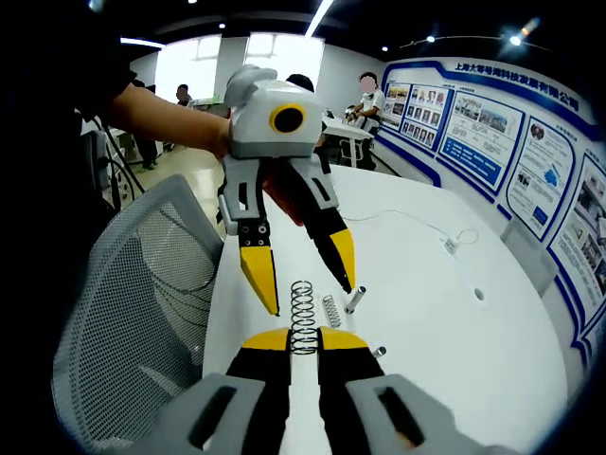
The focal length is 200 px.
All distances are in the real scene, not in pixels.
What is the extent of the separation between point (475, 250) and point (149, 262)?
34.20 inches

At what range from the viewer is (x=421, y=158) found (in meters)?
2.658

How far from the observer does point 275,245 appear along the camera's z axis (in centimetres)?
38.9

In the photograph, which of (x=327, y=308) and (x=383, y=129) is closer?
(x=327, y=308)

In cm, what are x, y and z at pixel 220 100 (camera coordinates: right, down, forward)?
(-190.7, -294.5, 337.9)

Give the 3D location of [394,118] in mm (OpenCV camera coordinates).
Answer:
(1773, -2336, 3268)

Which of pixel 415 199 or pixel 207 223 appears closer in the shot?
pixel 207 223

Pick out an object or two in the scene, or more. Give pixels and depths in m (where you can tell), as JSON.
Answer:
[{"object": "pin", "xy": [354, 300], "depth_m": 0.275}, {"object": "small coil spring", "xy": [303, 318]}, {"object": "mesh chair", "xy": [133, 313]}]

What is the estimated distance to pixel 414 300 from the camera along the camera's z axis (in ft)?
1.071

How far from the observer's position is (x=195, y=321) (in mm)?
272

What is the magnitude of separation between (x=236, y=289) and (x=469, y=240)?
2.503 feet

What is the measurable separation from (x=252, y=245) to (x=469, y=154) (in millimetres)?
2762

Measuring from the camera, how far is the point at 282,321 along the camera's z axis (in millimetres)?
266

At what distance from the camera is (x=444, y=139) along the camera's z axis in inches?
82.59

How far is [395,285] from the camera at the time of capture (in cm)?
35.2

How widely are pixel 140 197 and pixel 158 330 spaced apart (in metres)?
0.188

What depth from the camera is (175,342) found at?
22.0 cm

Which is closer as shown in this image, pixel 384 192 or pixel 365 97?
pixel 384 192
